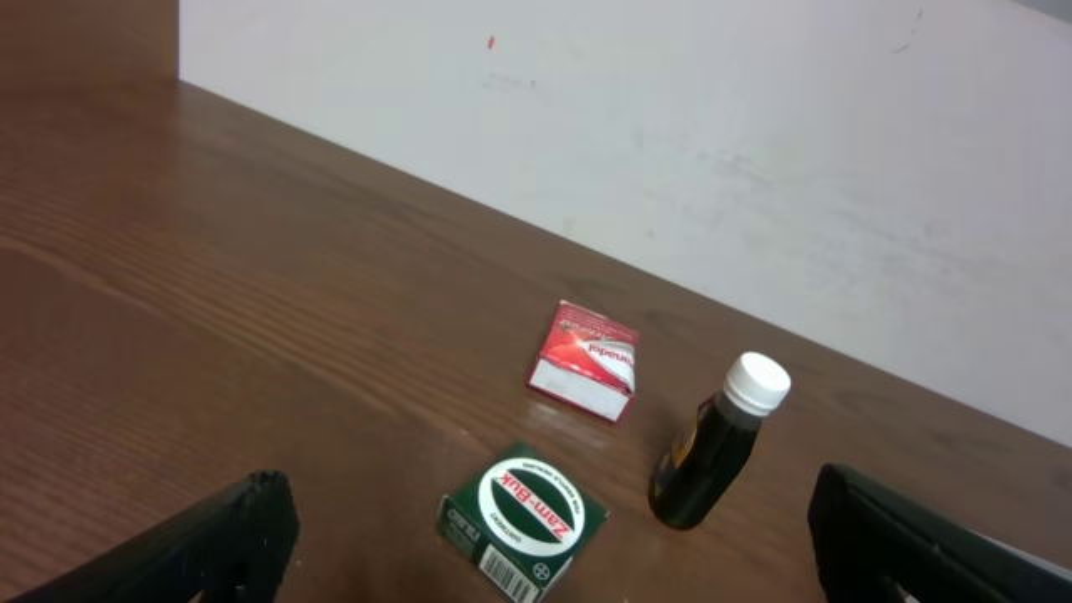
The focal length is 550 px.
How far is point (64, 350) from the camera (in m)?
0.28
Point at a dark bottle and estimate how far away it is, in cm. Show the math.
Location: (706, 459)
Edges: (695, 424), (745, 461)
Apparent size = √((745 - 695)² + (461 - 424)²) = 62 px
Physical size ≈ 3.2 cm
Distance from the camera = focal length × physical size / apparent size = 550 × 3.2 / 62 = 28.4 cm
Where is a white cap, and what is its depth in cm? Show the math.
Location: (757, 377)
Edges: (732, 368), (781, 401)
Apparent size = √((781 - 732)² + (401 - 368)²) = 59 px
Physical size ≈ 2.9 cm
Distance from the camera = focal length × physical size / apparent size = 550 × 2.9 / 59 = 27.0 cm
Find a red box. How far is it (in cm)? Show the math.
Location: (587, 362)
Edges: (545, 343), (633, 379)
Apparent size = √((633 - 545)² + (379 - 343)²) = 95 px
Physical size ≈ 6.5 cm
Distance from the camera = focal length × physical size / apparent size = 550 × 6.5 / 95 = 37.6 cm
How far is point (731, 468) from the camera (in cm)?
29.7
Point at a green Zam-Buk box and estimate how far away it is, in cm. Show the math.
Location: (520, 520)
Edges: (477, 478), (568, 563)
Apparent size = √((568 - 477)² + (563 - 478)²) = 125 px
Physical size ≈ 5.9 cm
Distance from the camera = focal length × physical size / apparent size = 550 × 5.9 / 125 = 26.0 cm
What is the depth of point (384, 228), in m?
0.50
